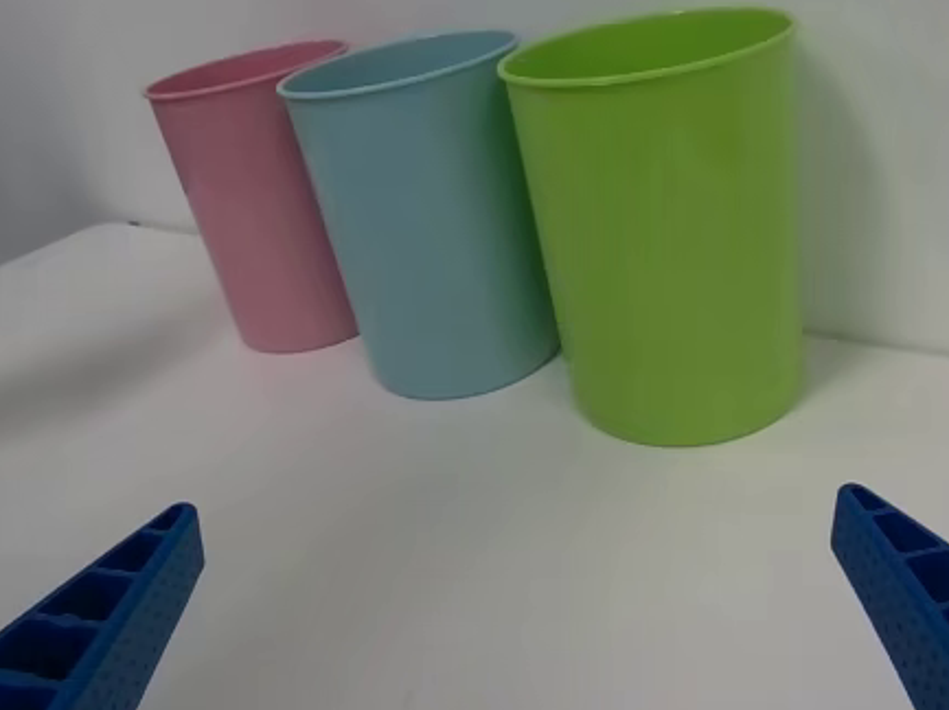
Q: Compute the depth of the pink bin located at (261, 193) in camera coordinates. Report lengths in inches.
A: 25.2 inches
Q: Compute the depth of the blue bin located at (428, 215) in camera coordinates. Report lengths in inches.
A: 21.1 inches
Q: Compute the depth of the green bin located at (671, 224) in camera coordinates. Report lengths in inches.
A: 17.3 inches
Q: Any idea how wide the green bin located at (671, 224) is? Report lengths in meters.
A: 0.140 meters
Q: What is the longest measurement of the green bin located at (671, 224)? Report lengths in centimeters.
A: 26.6 centimeters
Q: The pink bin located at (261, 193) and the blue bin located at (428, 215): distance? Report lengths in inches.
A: 6.8 inches
